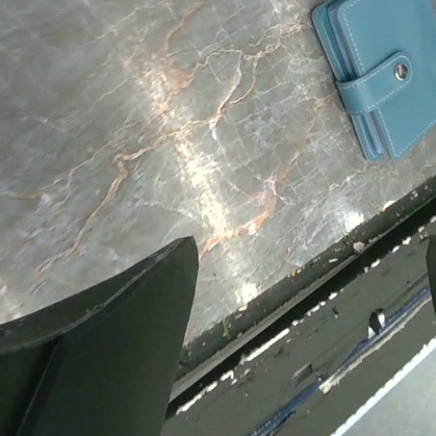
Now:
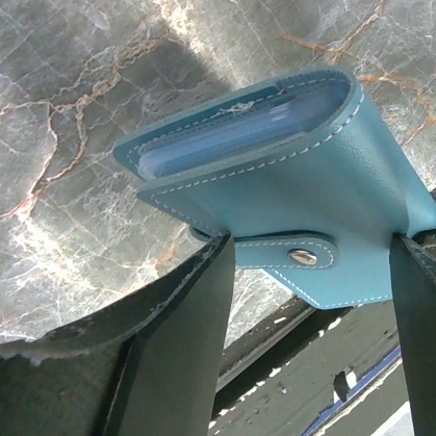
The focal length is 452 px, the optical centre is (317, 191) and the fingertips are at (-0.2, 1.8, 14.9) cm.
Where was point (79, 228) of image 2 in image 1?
[239, 141]
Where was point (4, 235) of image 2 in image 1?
[199, 136]
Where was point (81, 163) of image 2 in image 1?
[249, 96]
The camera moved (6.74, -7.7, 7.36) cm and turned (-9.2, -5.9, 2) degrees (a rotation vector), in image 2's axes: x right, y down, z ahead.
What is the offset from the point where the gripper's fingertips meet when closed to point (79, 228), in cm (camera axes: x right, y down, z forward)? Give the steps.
In image 1: (239, 141)
Lens distortion: small
With the camera's turn undone = (239, 141) rotated by (9.2, 5.9, -2) degrees = (282, 69)
Disparity in x = 282 - 79 = 203 px
Pixels from centre = 282 - 317 = -35 px
Depth = (focal length * move right - pixels from centre * move ahead) / disparity = (452 * 6.74 - (-35) * 7.36) / 203 = (3046.48 - (-257.6)) / 203 = 3304.08 / 203 = 16.3 cm
Right of the camera = (x - centre x) * depth / focal length = (79 - 317) * 16.3 / 452 = -8.6 cm
Down from the camera = (y - centre y) * depth / focal length = (228 - 191) * 16.3 / 452 = 1.3 cm
Offset = (right, down, depth) - fingertips = (-8.6, 1.3, 16.3) - (-0.2, 1.8, 14.9) = (-8.4, -0.5, 1.4) cm
Between the fingers? no
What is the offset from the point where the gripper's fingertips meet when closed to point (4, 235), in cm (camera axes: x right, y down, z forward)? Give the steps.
In image 1: (199, 136)
Lens distortion: small
With the camera's turn undone = (199, 136) rotated by (9.2, 5.9, -2) degrees = (242, 66)
Disparity in x = 242 - 4 = 238 px
Pixels from centre = 242 - 317 = -75 px
Depth = (focal length * move right - pixels from centre * move ahead) / disparity = (452 * 6.74 - (-75) * 7.36) / 238 = (3046.48 - (-552)) / 238 = 3598.48 / 238 = 15.1 cm
Right of the camera = (x - centre x) * depth / focal length = (4 - 317) * 15.1 / 452 = -10.5 cm
Down from the camera = (y - centre y) * depth / focal length = (235 - 191) * 15.1 / 452 = 1.5 cm
Offset = (right, down, depth) - fingertips = (-10.5, 1.5, 15.1) - (-0.2, 1.8, 14.9) = (-10.3, -0.3, 0.2) cm
Between the fingers? no
